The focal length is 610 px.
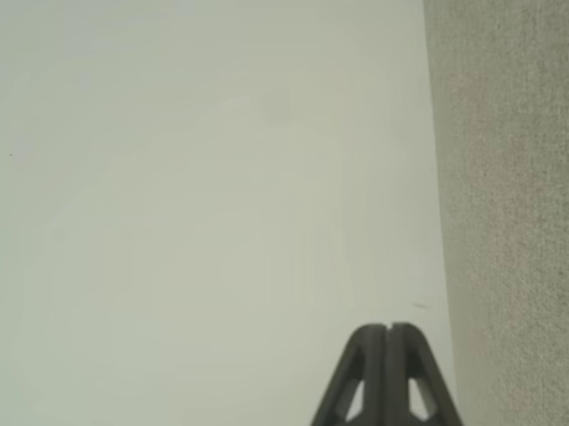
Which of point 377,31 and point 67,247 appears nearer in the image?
point 377,31

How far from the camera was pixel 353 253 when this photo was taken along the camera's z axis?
0.595 m

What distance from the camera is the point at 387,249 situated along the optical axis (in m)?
0.593

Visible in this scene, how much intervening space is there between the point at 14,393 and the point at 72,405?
5.5 centimetres

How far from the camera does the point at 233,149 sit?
57.5 centimetres

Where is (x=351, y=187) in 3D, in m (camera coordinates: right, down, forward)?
(0.063, -0.024, 0.578)

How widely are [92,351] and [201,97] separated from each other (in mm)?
272

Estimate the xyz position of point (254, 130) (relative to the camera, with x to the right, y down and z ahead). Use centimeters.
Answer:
(-2.5, -7.2, 57.0)

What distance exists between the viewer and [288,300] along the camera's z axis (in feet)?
2.002

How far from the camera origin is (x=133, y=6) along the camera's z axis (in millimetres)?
549

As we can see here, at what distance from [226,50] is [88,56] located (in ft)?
0.371

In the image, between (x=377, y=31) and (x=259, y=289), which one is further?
(x=259, y=289)

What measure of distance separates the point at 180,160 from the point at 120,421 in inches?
11.11

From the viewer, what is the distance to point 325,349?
0.620 metres

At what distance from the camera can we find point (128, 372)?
638mm

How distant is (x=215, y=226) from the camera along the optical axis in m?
0.595

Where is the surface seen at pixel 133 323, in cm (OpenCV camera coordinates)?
(-14.5, 10.9, 62.4)

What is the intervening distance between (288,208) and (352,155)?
78mm

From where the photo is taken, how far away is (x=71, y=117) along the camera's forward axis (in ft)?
1.894

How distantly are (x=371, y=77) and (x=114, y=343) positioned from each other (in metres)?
0.356
